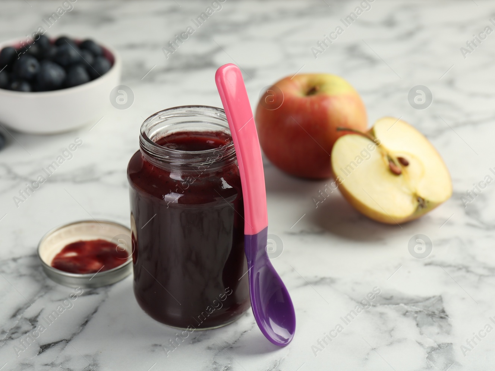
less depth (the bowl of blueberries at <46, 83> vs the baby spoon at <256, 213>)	The baby spoon.
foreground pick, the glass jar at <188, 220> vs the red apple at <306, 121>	The glass jar.
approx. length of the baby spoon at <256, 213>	148 mm.
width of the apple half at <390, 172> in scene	78 mm.
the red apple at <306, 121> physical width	72 mm.
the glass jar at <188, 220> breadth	59 mm.
